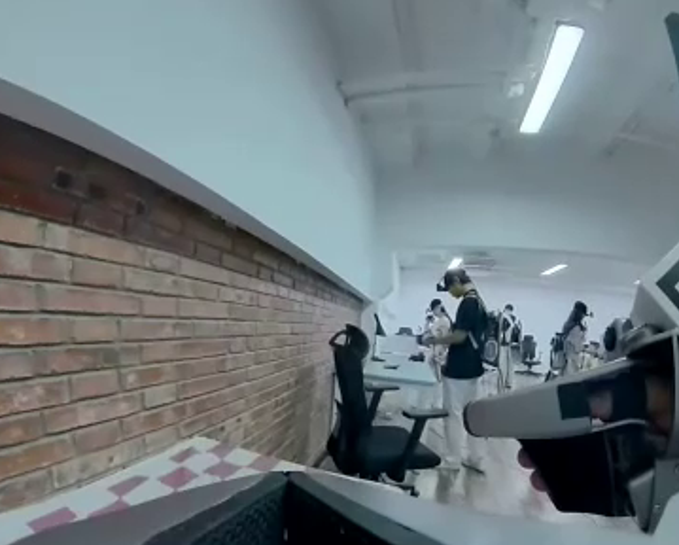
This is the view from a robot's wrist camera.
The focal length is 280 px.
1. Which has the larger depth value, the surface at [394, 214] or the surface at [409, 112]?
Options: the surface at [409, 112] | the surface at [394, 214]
the surface at [394, 214]
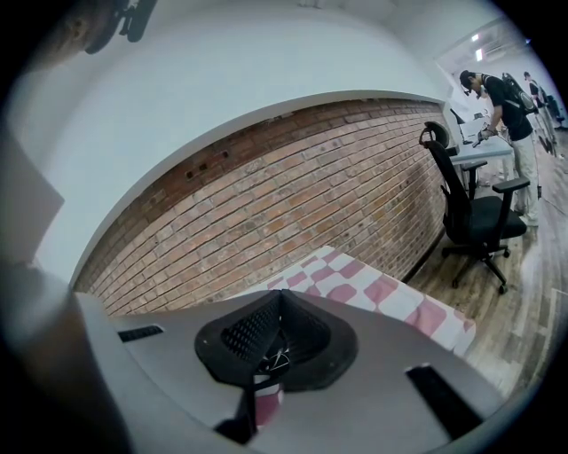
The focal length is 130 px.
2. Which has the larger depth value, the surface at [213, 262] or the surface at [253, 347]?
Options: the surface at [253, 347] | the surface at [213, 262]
the surface at [213, 262]
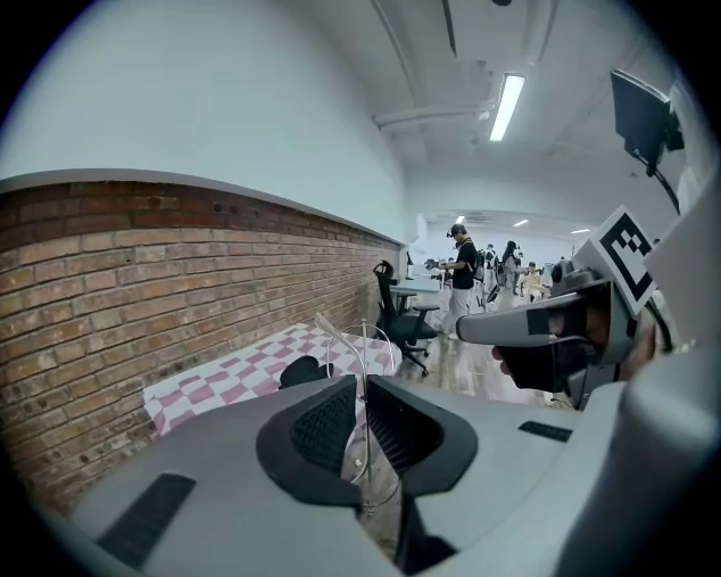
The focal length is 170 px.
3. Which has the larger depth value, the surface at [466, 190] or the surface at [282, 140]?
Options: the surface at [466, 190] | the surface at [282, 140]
the surface at [466, 190]
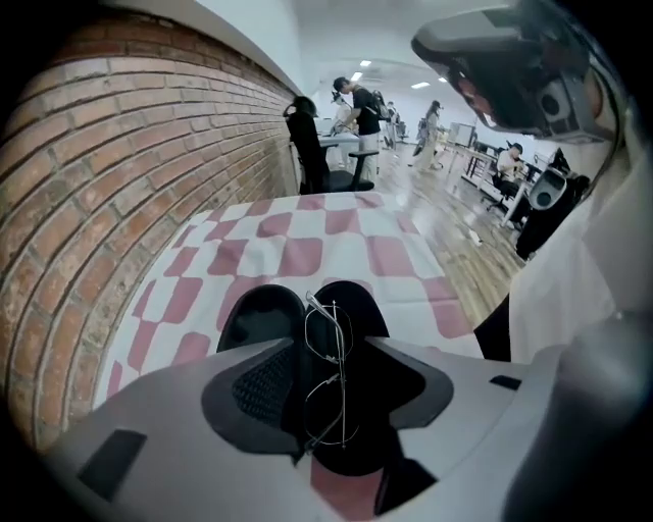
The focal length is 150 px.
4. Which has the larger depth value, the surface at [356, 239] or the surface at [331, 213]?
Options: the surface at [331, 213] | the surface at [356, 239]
the surface at [331, 213]
